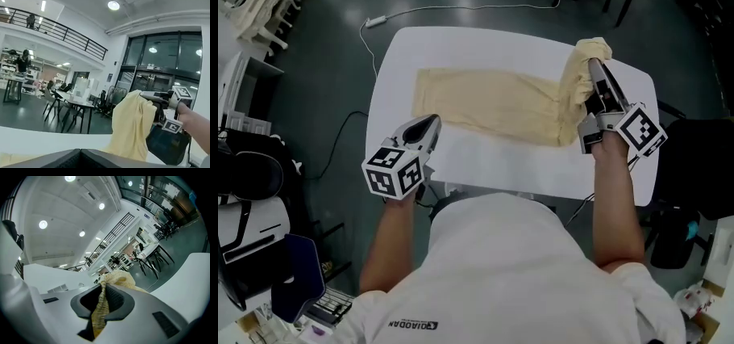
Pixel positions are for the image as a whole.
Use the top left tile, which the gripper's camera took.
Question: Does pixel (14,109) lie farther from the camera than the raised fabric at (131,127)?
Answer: Yes

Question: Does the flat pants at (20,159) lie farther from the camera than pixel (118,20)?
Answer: No

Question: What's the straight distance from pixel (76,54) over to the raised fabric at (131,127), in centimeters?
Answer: 493.6 cm

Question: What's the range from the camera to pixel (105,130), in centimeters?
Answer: 282.1 cm

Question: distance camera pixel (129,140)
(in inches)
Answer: 12.0 in

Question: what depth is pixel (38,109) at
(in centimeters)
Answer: 225.4 cm

